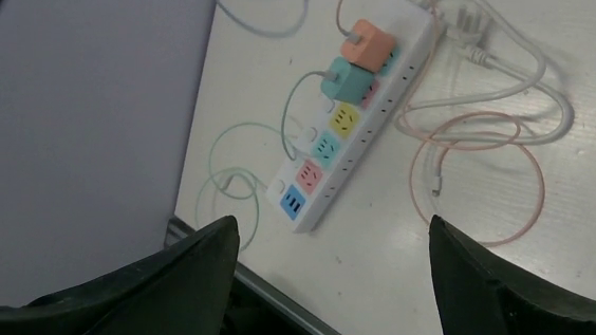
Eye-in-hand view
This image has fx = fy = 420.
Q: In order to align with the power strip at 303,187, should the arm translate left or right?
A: Pretty sure it's left.
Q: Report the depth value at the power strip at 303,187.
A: Around 0.51 m.
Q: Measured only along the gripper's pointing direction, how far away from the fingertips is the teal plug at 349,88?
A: Looks like 0.27 m.
